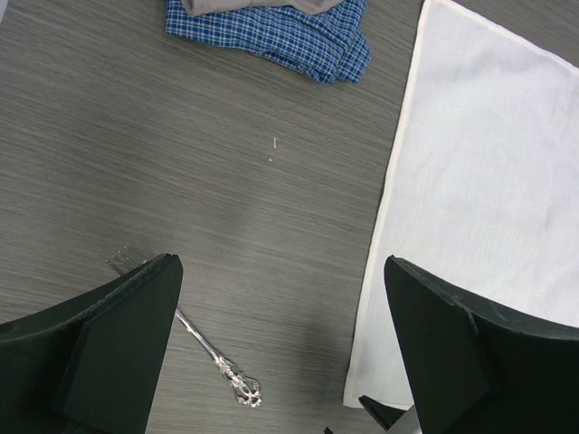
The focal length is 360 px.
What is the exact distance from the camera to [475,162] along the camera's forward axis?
1.404 ft

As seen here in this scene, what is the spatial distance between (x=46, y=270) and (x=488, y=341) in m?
0.331

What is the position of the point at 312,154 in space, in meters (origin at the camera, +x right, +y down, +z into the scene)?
(0.023, -0.066, 0.365)

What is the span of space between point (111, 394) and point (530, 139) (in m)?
0.530

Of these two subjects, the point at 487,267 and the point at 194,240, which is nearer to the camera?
the point at 194,240

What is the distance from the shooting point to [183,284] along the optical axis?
32.9 cm

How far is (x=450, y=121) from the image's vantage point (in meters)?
0.416

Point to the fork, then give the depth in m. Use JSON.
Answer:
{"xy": [213, 357], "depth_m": 0.338}

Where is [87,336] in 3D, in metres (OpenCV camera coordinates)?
(-0.046, 0.026, 0.079)

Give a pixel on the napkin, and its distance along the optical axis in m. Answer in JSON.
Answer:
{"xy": [488, 180], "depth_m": 0.435}

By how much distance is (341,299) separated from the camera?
378 mm

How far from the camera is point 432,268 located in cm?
41.3

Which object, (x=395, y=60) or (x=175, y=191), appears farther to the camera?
(x=395, y=60)

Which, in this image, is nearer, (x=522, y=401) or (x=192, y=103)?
(x=522, y=401)

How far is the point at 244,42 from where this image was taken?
0.307 meters

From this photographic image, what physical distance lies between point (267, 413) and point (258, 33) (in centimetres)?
35.9

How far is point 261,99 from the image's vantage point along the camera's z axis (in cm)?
34.7

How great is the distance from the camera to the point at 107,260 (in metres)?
0.309

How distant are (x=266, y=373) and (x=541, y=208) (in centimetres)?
40.7
